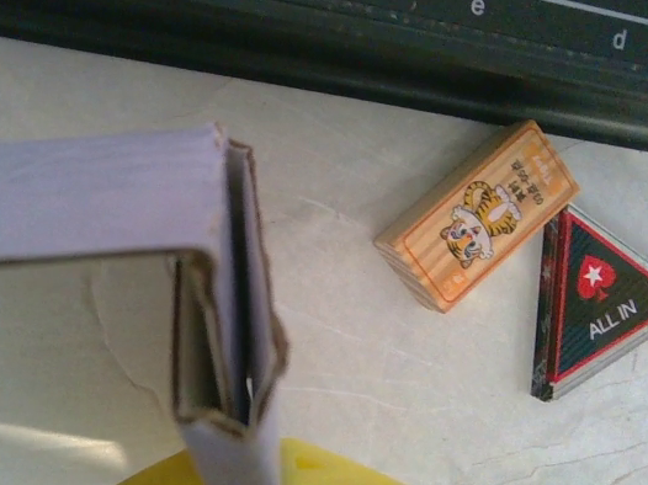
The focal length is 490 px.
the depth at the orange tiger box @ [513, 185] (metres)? Around 0.148 m
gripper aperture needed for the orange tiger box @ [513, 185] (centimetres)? Around 3.1 cm
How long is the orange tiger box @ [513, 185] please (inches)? Around 2.4 in
